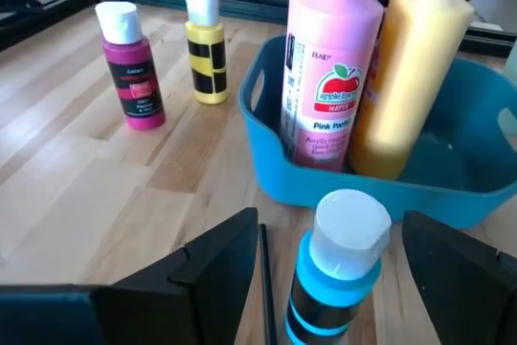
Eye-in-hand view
Operator: pointing at the blue bottle at pixel <337, 268>: required horizontal and vertical move
Round it. Tell me briefly.
Robot: About 0.00 m right and 0.01 m down.
Operator: Is the tray at pixel <494, 182> to the gripper's left or to its right? Tell me briefly.
Robot: Easy: right.
Operator: How far should I advance the hand so its fingertips are level with the tray at pixel <494, 182>? Round it. Tell me briefly.
Robot: About 0.12 m, forward only.
Operator: Give me the depth of the blue bottle at pixel <337, 268>. Round it. Tell me briefly.
Robot: I'd estimate 0.10 m.
